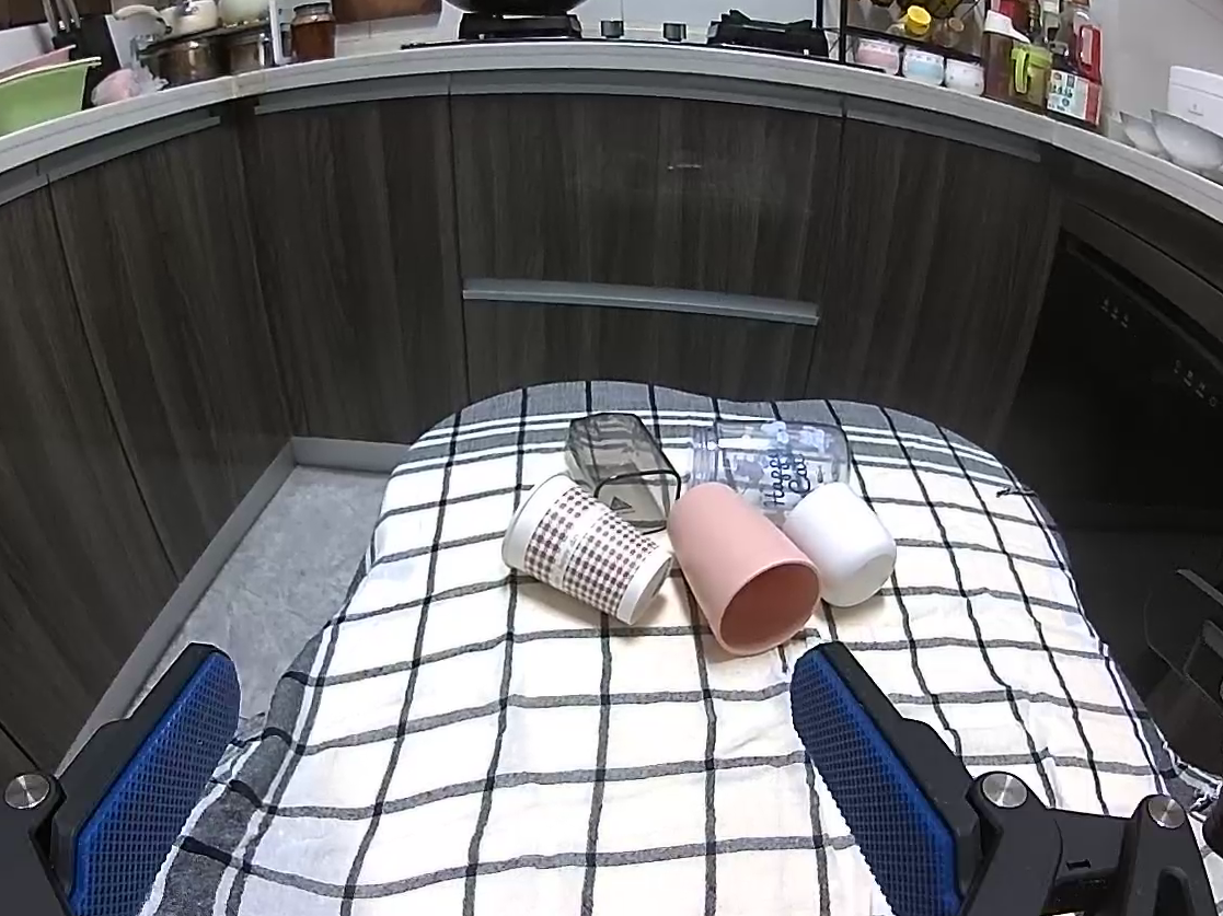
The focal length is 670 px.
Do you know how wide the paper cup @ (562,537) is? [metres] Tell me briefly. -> The paper cup @ (562,537) measures 0.059 m across.
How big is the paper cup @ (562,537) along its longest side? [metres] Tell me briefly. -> Tip to tip, the paper cup @ (562,537) measures about 0.099 m.
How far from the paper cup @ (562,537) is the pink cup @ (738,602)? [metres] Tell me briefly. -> Going straight from the pink cup @ (738,602) to the paper cup @ (562,537) covers 0.119 m.
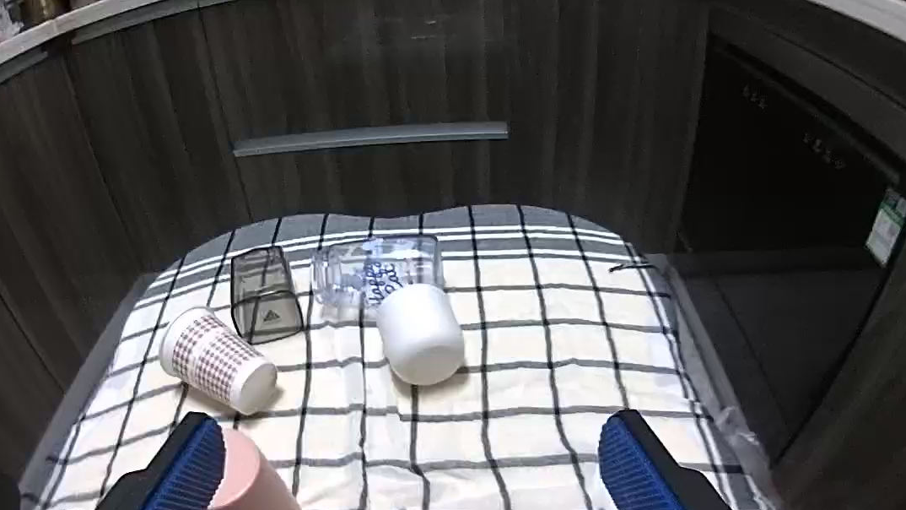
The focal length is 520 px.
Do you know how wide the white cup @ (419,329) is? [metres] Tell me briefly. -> The white cup @ (419,329) measures 0.063 m across.
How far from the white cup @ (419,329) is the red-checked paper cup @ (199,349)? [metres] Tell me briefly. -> Going straight from the red-checked paper cup @ (199,349) to the white cup @ (419,329) covers 0.187 m.
